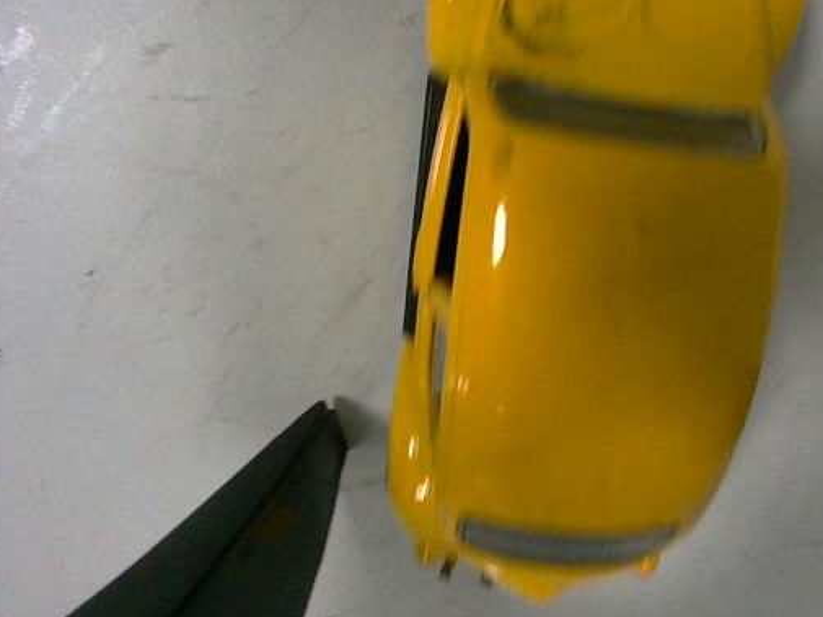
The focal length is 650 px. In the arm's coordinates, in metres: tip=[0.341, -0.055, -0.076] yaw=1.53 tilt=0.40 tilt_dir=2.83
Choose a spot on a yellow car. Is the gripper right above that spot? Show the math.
Yellow car: at (616, 5)
Spot straight below the gripper: (561, 410)
Offset right in the picture ≈ 0.000 m
Offset up in the picture ≈ 0.054 m
Picture right, in the arm's axes = (cos(yaw), sin(yaw)) = (cos(1.53), sin(1.53)) = (0.041, 0.999)
Picture up, in the arm's axes = (-sin(yaw), cos(yaw)) = (-0.999, 0.041)
Move = offset right × picture right + offset up × picture up = 0.000 × (0.041, 0.999) + 0.054 × (-0.999, 0.041) = (-0.054, 0.002) m
Goal = tip + move = (0.341, -0.055) + (-0.054, 0.002) = (0.287, -0.053) m
Distance to move = √((-0.054)² + 0.002²) = 0.054 m
Lined up (within 0.02 m)? 0.054 ≥ 0.02, so no
